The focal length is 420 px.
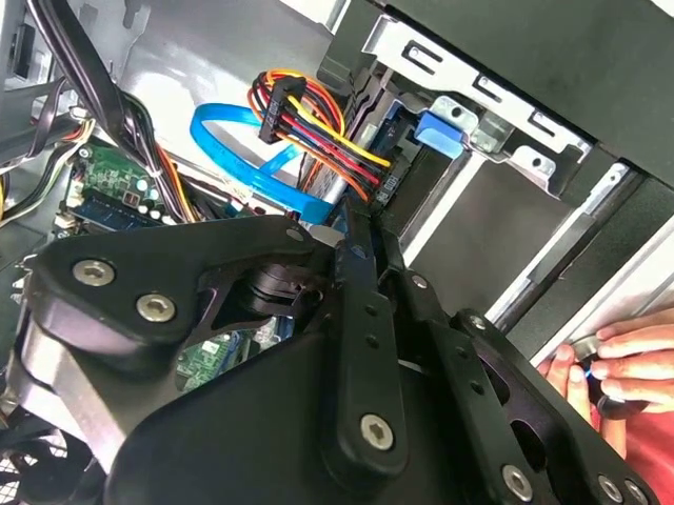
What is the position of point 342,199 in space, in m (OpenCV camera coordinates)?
(0.003, -0.019, 0.155)

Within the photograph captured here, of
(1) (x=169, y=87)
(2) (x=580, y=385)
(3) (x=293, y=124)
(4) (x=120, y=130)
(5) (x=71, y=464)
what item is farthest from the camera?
(2) (x=580, y=385)

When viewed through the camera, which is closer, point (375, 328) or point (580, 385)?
point (375, 328)

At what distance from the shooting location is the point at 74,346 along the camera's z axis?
6.5 cm

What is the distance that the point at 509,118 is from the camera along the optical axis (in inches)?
5.23

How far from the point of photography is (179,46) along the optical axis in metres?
0.272

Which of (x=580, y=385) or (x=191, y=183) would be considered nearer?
(x=191, y=183)

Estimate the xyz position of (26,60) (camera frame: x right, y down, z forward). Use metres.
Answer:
(-0.195, -0.121, 0.262)

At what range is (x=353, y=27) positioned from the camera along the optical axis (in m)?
0.120

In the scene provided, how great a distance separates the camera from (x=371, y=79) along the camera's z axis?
0.719 ft

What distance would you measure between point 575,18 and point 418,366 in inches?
4.15

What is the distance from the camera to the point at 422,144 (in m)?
0.151

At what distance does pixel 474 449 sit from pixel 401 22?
0.363ft

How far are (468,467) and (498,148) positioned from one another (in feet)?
0.377

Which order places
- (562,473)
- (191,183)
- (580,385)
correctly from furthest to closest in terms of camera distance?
1. (580,385)
2. (191,183)
3. (562,473)

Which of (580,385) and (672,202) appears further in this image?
(580,385)

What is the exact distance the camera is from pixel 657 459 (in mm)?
516

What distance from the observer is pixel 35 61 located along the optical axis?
262mm

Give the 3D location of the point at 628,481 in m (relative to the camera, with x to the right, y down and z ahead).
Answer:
(0.057, 0.045, 0.080)

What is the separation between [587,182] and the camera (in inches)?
5.57

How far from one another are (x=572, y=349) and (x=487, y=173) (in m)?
0.230

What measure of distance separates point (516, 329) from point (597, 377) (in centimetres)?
27.3

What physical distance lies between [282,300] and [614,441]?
44.8 centimetres
